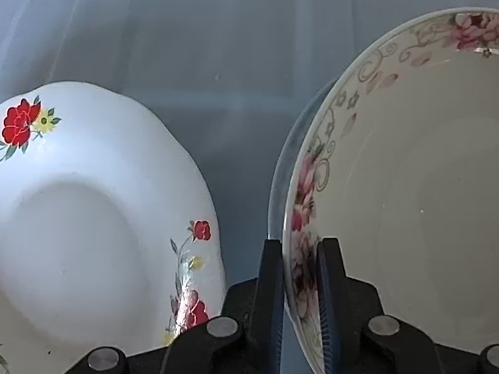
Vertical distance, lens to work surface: 182 mm
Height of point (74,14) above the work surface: 0 mm
